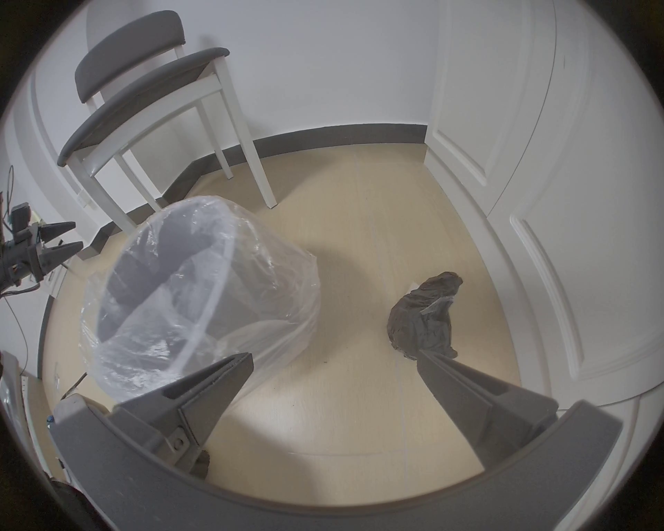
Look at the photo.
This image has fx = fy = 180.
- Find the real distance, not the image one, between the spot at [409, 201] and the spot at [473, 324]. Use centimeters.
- That's roughly 37 cm.
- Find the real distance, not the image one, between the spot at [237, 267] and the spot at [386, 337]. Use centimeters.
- That's roughly 28 cm.
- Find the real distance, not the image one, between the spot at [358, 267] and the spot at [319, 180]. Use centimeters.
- That's roughly 36 cm.
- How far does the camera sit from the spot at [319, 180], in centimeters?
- 58 cm, roughly.
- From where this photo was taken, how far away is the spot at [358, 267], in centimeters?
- It's about 39 cm away.
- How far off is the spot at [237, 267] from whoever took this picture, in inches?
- The camera is 5 in from the spot at [237, 267].
